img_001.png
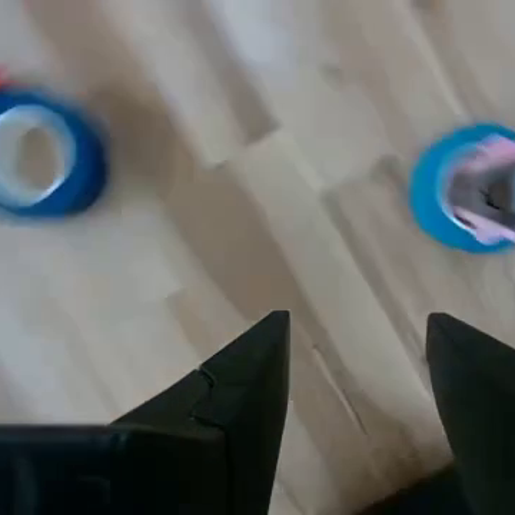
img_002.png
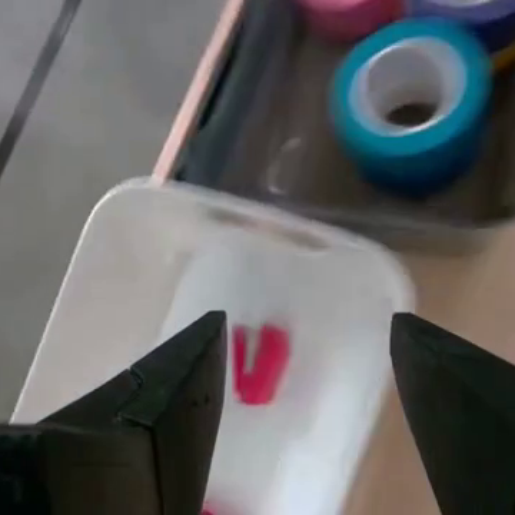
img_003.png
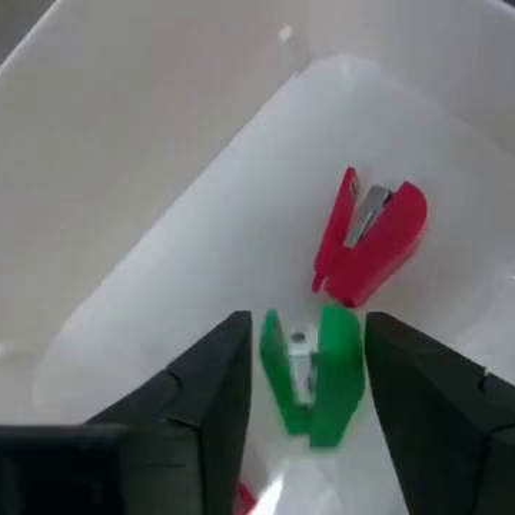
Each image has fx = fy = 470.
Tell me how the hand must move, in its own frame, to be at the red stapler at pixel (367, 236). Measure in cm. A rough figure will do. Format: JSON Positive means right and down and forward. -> {"right_cm": 2, "down_cm": -1, "forward_cm": 4}
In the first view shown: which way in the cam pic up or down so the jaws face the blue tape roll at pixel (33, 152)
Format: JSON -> {"result": "up"}
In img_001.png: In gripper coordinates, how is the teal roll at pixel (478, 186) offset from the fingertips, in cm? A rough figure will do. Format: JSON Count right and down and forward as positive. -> {"right_cm": 7, "down_cm": -1, "forward_cm": 13}
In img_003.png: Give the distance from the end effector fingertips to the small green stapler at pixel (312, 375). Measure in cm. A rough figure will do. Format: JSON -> {"result_cm": 1}
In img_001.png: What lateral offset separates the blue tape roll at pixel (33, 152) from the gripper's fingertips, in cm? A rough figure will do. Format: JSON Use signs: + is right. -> {"right_cm": -16}
